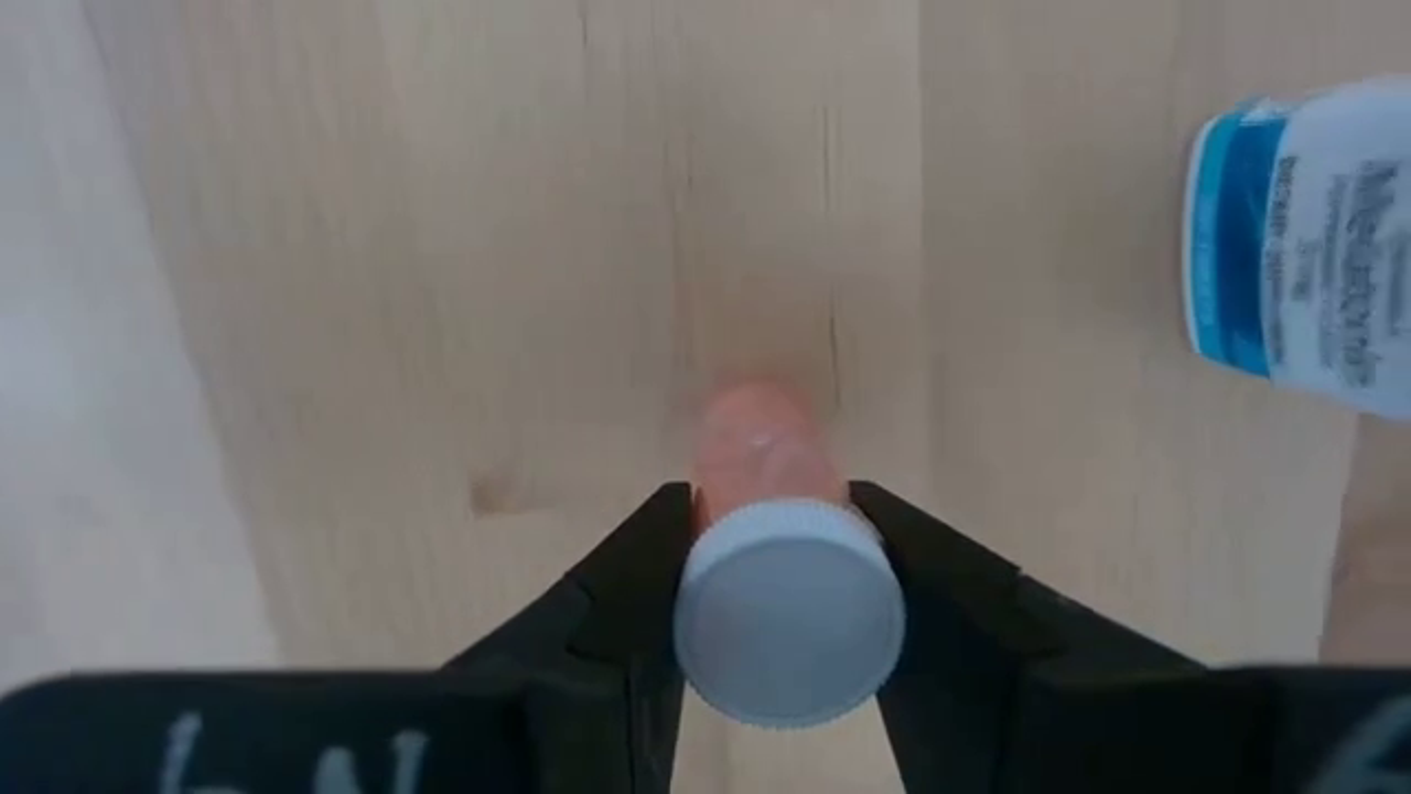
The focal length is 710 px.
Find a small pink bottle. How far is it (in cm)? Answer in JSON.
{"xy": [790, 607], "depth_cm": 8.0}
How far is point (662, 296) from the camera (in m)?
0.136
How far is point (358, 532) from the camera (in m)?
0.147
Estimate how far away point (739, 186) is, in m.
0.131
